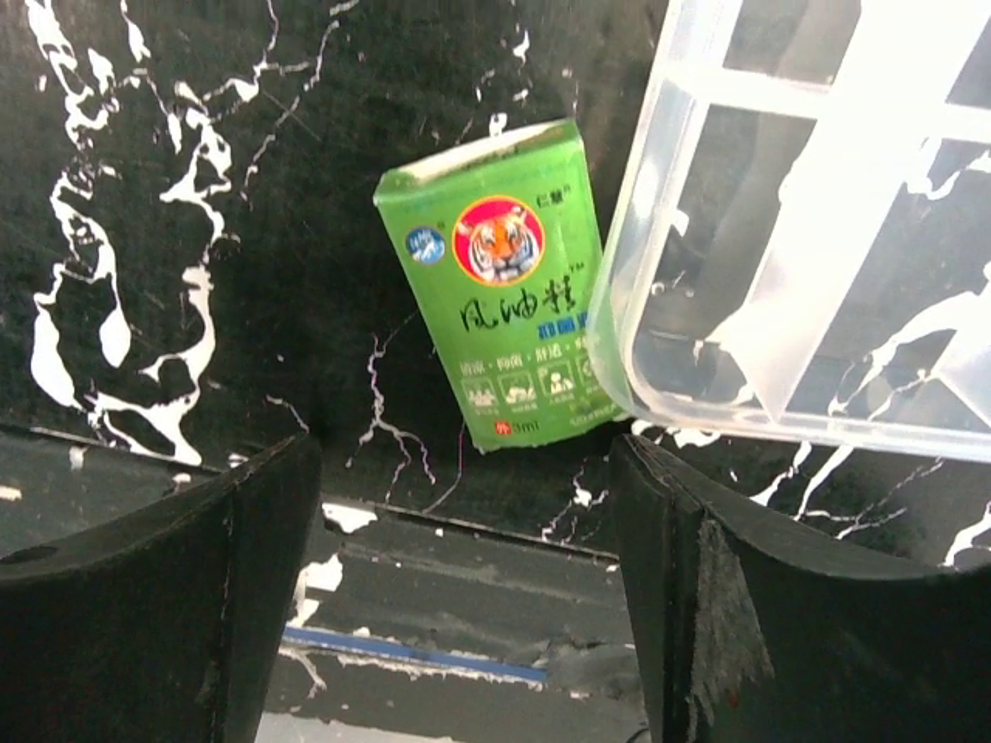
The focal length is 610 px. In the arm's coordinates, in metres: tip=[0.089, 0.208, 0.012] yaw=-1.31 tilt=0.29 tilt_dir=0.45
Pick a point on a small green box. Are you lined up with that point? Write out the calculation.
Small green box: at (490, 217)
Going straight down, the gripper lands at: (464, 439)
Offset right in the picture ≈ 0.006 m
Offset up in the picture ≈ 0.064 m
Picture right, in the arm's axes = (cos(yaw), sin(yaw)) = (cos(-1.31), sin(-1.31)) = (0.258, -0.966)
Picture up, in the arm's axes = (-sin(yaw), cos(yaw)) = (0.966, 0.258)
Move = offset right × picture right + offset up × picture up = 0.006 × (0.258, -0.966) + 0.064 × (0.966, 0.258) = (0.063, 0.011) m
Goal = tip + move = (0.089, 0.208) + (0.063, 0.011) = (0.152, 0.219) m
Distance to move = √(0.063² + 0.011²) = 0.064 m
Lined up (within 0.02 m)? 0.064 ≥ 0.02, so no
